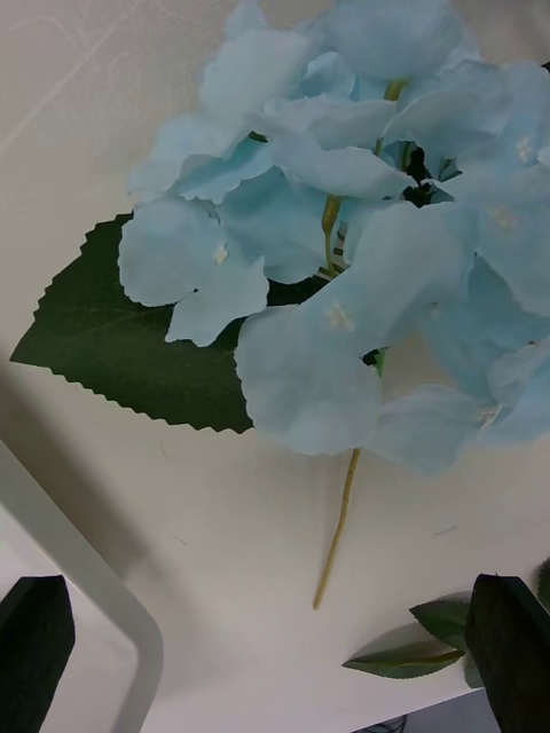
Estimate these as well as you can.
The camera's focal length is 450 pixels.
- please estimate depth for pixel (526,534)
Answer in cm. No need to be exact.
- 25 centimetres.
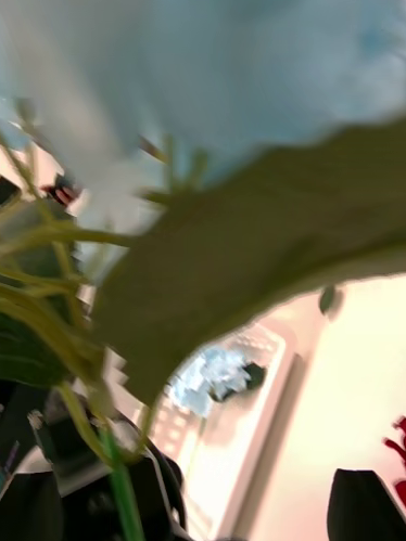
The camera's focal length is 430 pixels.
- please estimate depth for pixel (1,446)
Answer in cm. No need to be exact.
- 173 centimetres.
